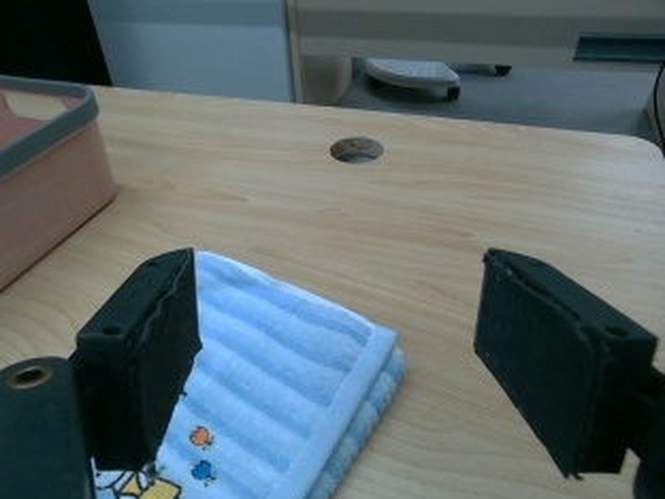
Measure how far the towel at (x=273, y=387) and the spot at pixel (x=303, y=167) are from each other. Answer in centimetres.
Roughly 23.2 centimetres

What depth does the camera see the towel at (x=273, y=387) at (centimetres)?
Roughly 22.8 centimetres

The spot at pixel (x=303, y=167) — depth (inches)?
Roughly 16.2 inches

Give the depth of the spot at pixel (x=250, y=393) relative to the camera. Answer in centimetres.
Roughly 22.5 centimetres

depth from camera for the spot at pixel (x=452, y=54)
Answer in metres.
Roughly 1.333 metres

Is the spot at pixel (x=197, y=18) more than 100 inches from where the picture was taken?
No

